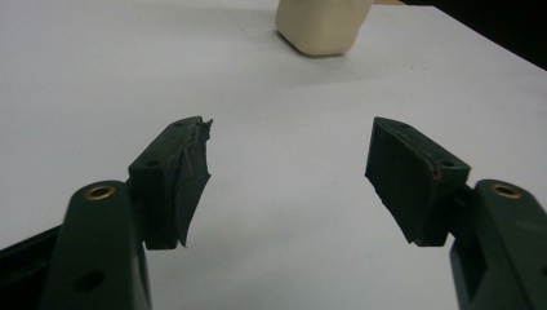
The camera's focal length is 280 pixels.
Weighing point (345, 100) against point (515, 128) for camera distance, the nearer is point (345, 100).
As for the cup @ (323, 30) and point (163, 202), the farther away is the cup @ (323, 30).
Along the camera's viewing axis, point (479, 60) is 46.2 cm out.
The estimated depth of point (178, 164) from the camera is 8.3 cm.
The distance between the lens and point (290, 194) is 18.1 cm.
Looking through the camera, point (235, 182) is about 17.7 cm away.
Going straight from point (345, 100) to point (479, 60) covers 34.5 cm.
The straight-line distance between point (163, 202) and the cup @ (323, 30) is 27.2 cm.
